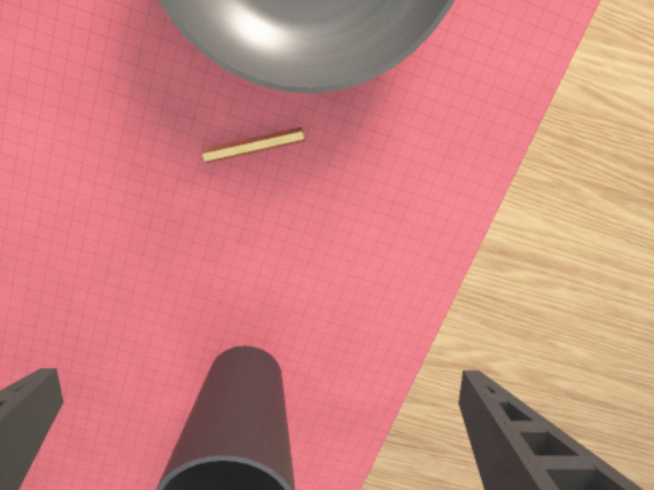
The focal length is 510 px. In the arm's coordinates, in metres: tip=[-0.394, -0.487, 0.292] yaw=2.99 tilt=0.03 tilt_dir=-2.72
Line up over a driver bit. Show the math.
Driver bit: pixel (252, 145)
Spot straight below the gripper: (284, 160)
Offset right in the image ≈ -0.019 m
Offset up in the image ≈ 0.011 m
Image right, in the arm's axes = (cos(yaw), sin(yaw)) = (cos(2.99), sin(2.99)) = (-0.989, 0.151)
Image up, in the arm's axes = (-sin(yaw), cos(yaw)) = (-0.151, -0.989)
Move = offset right * image right + offset up * image up = -0.019 * (-0.989, 0.151) + 0.011 * (-0.151, -0.989) = (0.017, -0.014) m
New position = tip + move = (-0.394, -0.487) + (0.017, -0.014) = (-0.377, -0.501) m
Length of the move = sqrt(0.017^2 + (-0.014)^2) = 0.022 m
Lined up before the move (within 0.02 m)? 0.022 >= 0.02, so no
